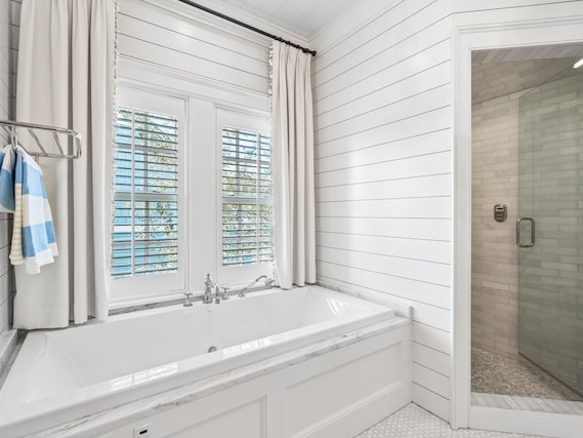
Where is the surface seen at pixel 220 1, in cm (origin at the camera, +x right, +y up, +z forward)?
(-51, 157, 227)

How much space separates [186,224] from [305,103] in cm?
142

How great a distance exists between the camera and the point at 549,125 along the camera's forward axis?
2.11 metres

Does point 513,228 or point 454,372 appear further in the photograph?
point 513,228

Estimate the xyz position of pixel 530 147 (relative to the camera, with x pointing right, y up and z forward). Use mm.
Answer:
(1804, 541, 2299)

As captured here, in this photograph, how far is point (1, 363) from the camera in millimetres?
1269

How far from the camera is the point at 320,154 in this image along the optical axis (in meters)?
2.75

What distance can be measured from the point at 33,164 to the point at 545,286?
3.10 m

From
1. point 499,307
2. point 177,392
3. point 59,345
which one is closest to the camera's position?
point 177,392

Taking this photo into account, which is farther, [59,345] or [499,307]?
[499,307]

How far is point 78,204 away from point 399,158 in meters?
1.90

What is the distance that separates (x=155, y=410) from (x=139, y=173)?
4.92 ft

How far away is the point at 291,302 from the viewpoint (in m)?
2.48

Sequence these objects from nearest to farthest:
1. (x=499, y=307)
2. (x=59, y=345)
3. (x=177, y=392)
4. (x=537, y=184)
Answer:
(x=177, y=392) → (x=59, y=345) → (x=537, y=184) → (x=499, y=307)

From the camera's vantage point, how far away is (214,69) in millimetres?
2340

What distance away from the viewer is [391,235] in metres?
2.09

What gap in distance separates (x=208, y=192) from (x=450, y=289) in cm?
174

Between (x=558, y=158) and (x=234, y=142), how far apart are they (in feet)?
7.53

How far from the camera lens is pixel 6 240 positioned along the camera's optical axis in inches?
59.6

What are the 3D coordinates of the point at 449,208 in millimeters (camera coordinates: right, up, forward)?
(894, 58, 1738)

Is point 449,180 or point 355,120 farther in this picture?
point 355,120

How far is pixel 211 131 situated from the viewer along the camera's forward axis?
237cm

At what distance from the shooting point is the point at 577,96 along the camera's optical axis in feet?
6.14
